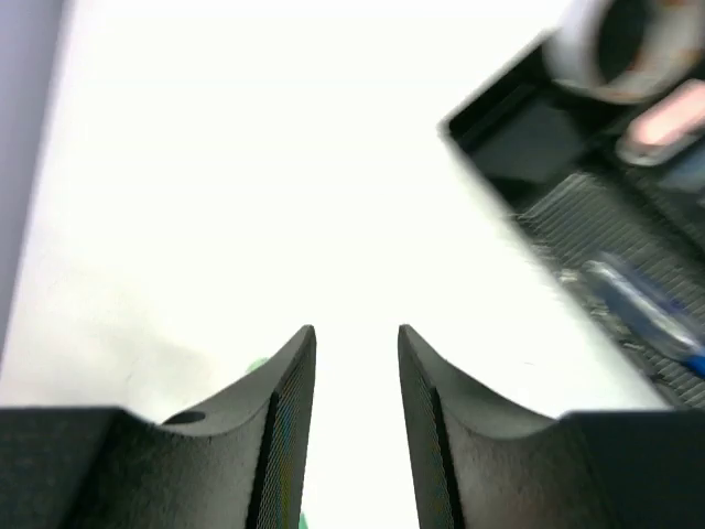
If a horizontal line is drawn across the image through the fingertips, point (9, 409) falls below it.
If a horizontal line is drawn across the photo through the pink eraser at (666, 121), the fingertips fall below it.
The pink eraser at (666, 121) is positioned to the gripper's right.
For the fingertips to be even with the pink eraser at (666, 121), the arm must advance 18.0 centimetres.
